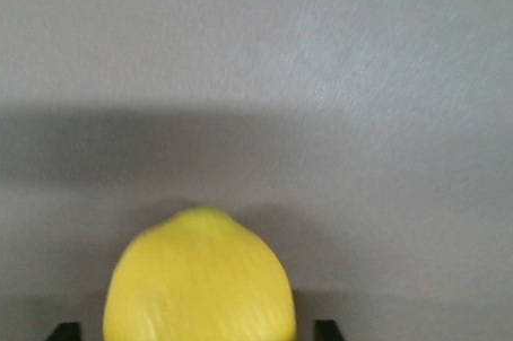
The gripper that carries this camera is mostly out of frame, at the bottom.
estimated depth of the lemon at (198, 329)	11.5 centimetres
